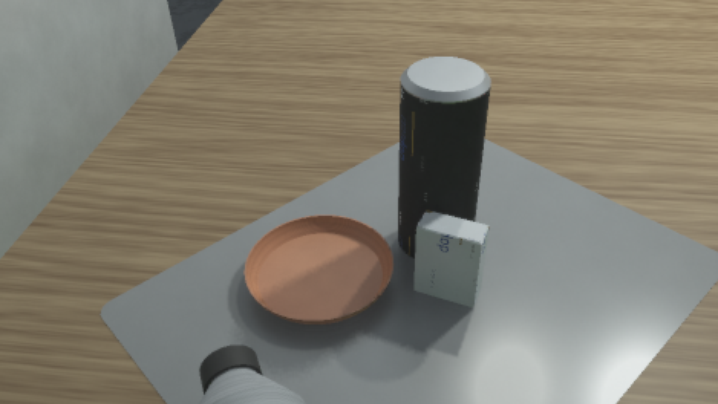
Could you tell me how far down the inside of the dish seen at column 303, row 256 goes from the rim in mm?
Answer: 11
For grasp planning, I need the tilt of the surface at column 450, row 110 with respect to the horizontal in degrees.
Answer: 90
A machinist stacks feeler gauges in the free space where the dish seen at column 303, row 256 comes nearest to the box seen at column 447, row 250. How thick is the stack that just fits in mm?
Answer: 14
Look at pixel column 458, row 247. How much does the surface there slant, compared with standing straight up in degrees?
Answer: 1
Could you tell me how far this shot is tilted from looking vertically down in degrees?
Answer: 51
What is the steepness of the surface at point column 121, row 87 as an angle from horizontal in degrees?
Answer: 90
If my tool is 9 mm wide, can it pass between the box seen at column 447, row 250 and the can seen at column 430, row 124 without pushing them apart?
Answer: Nope
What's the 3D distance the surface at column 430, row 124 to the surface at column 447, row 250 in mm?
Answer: 77
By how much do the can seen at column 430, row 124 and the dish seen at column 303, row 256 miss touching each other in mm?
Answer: 11
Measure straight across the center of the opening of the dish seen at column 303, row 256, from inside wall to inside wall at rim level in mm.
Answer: 95
